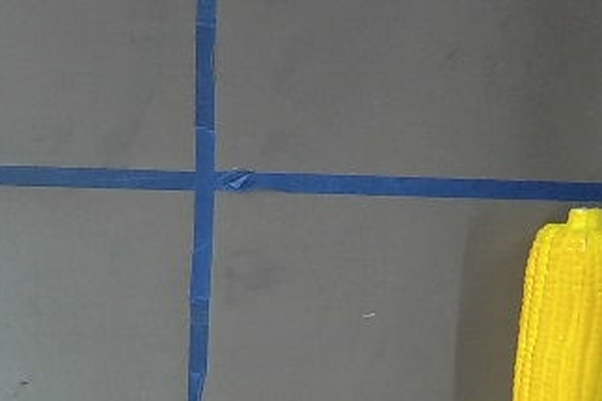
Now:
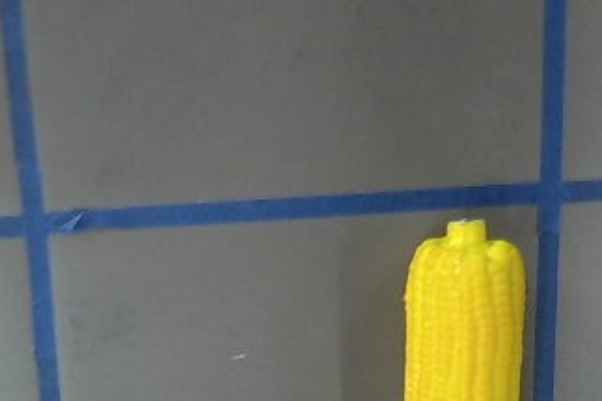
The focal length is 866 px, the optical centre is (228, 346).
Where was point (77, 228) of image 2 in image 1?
[242, 187]
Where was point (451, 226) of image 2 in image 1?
[574, 212]
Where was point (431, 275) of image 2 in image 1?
[556, 251]
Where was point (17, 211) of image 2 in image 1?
[191, 168]
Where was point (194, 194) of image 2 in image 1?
[347, 167]
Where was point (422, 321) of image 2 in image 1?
[543, 291]
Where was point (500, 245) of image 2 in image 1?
out of view
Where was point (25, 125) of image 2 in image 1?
[208, 93]
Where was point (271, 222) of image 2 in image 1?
[410, 198]
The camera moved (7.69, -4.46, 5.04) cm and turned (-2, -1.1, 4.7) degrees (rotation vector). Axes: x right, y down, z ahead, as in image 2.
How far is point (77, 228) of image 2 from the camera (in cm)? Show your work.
Same point in image 1: (242, 187)
Lens distortion: small
With the camera's turn undone = (242, 187) rotated by (2, 1.1, -4.7) degrees = (244, 154)
Shift in x = 244 − 77 = 167 px
Pixels from centre = 244 − 228 = 16 px
Depth = (focal length × move right − pixels from centre × move ahead) ÷ shift = (866 × 7.69 − 16 × 5.04) ÷ 167 = (6659.54 − 80.64) ÷ 167 = 6578.9 ÷ 167 = 39.4 cm
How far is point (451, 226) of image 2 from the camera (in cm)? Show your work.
Same point in image 1: (574, 212)
Lens distortion: small
With the camera's turn undone = (574, 212) rotated by (2, 1.1, -4.7) degrees = (582, 151)
Shift in x = 582 − 451 = 131 px
Pixels from centre = 582 − 228 = 354 px
Depth = (focal length × move right − pixels from centre × move ahead) ÷ shift = (866 × 7.69 − 354 × 5.04) ÷ 131 = (6659.54 − 1784.16) ÷ 131 = 4875.38 ÷ 131 = 37.2 cm
